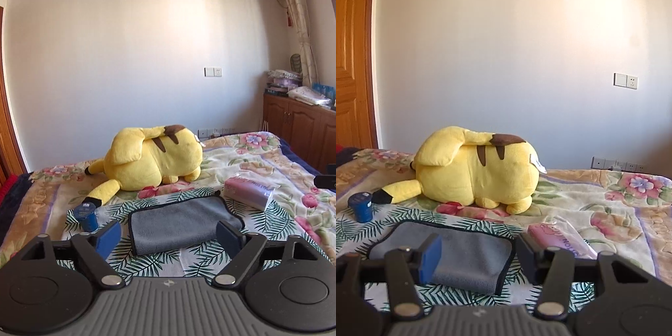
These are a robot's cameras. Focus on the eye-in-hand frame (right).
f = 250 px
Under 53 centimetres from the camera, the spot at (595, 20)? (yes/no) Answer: No.
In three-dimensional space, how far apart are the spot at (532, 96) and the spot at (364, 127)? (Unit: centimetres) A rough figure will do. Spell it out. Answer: One hundred thirty-two centimetres.
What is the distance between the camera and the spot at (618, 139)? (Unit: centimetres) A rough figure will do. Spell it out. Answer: One hundred fifty-four centimetres.
